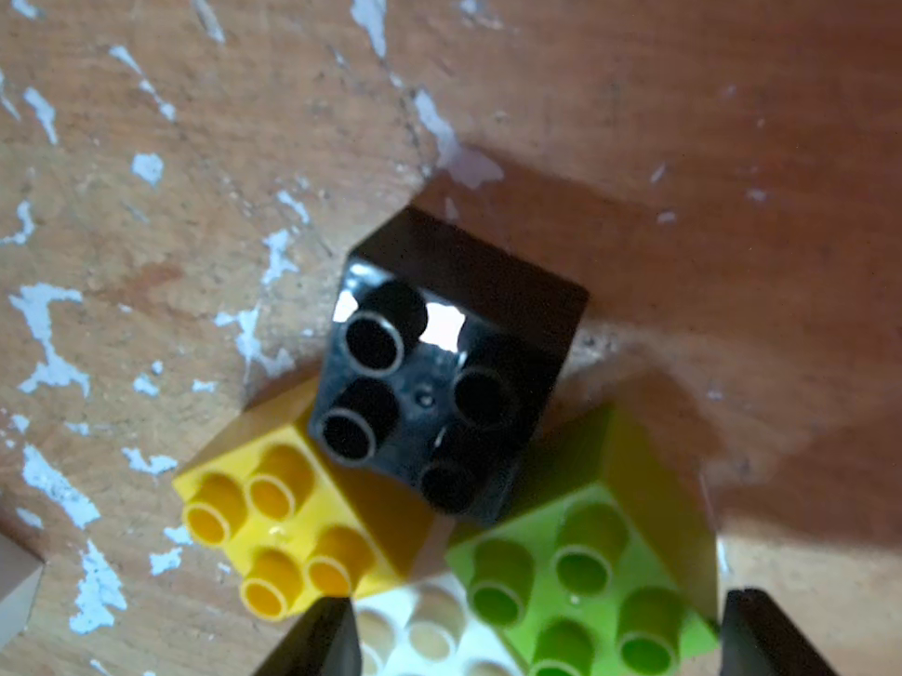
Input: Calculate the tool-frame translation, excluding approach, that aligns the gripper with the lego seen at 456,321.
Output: Left 12mm, up 44mm.
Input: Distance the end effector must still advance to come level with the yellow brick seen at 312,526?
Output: 13mm.
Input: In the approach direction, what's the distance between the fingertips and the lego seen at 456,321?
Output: 11mm.
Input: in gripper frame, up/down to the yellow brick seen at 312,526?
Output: Up 5mm.
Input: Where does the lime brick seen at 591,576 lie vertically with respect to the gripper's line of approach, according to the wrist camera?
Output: Up 8mm.
